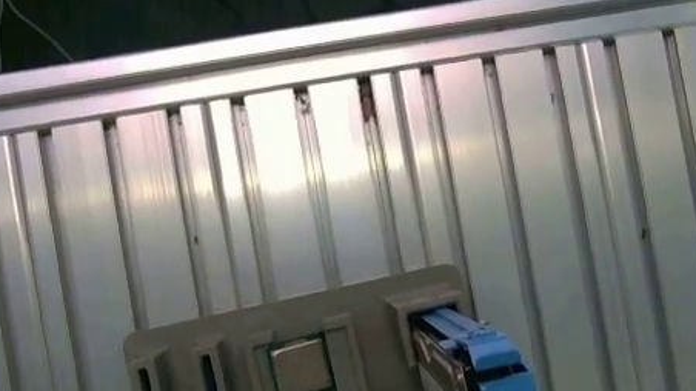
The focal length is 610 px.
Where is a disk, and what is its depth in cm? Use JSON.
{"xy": [479, 379], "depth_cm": 22.1}
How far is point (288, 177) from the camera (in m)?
0.379
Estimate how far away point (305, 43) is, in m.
0.380
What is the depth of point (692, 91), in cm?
39.1
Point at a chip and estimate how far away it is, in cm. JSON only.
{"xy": [301, 373], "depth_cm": 35.7}
